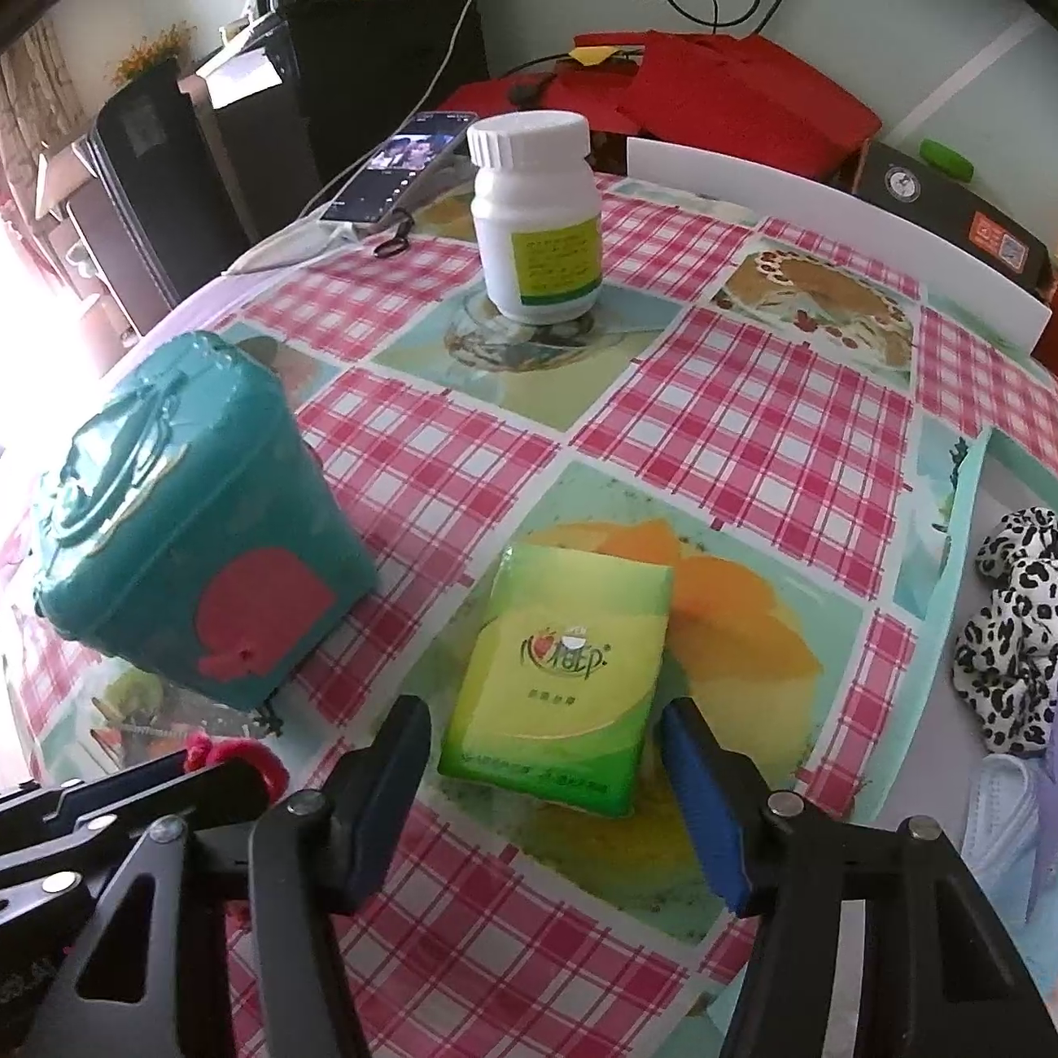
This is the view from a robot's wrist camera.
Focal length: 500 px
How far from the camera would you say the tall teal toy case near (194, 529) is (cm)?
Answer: Around 8.5 cm.
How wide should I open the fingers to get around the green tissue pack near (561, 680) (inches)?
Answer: 1.8 in wide.
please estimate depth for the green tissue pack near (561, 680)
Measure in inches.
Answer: 4.5 in from the camera.
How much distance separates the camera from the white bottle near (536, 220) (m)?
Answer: 0.168 m, roughly.
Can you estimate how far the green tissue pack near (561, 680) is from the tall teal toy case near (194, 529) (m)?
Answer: 0.088 m
